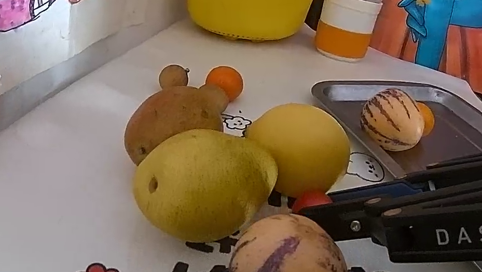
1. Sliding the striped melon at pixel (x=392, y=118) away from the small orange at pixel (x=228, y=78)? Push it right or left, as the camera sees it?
right
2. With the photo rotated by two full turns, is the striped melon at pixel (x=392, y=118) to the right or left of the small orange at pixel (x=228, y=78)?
right
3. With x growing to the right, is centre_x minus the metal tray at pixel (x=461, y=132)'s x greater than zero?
no
